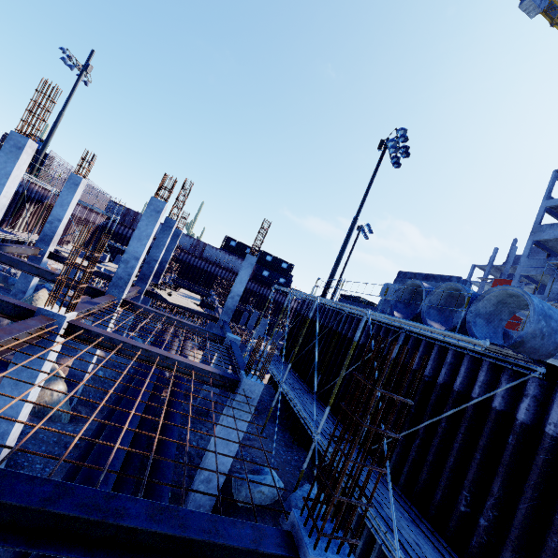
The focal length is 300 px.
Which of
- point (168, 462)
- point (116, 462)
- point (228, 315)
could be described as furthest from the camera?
point (228, 315)

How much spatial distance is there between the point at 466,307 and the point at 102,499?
8.75 m

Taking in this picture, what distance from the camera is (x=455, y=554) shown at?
575 centimetres

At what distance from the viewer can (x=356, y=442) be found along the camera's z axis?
10.6ft

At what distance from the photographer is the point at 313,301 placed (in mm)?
17157

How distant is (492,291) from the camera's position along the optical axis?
315 inches

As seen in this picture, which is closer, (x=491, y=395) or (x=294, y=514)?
(x=294, y=514)

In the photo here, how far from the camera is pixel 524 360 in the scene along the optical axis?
5.58 metres

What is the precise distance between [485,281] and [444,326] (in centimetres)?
6611

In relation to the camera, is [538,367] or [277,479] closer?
[538,367]

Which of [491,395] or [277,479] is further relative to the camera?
[277,479]

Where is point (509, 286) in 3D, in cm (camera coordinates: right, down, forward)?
(587, 20, 758)

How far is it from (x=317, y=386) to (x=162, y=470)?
24.1ft

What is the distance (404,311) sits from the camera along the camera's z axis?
462 inches

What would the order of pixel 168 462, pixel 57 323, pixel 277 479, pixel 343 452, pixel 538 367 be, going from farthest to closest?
pixel 277 479
pixel 168 462
pixel 57 323
pixel 538 367
pixel 343 452

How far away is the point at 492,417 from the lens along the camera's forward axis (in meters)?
6.23

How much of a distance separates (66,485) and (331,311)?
12.9 meters

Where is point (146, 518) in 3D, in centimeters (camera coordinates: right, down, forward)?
(-126, 228, 289)

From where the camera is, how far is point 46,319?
21.6 ft

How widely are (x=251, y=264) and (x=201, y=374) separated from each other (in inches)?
415

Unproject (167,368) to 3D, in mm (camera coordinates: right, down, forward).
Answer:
(-2860, 2286, 7700)

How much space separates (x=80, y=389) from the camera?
11.8 metres

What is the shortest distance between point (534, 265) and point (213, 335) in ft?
114
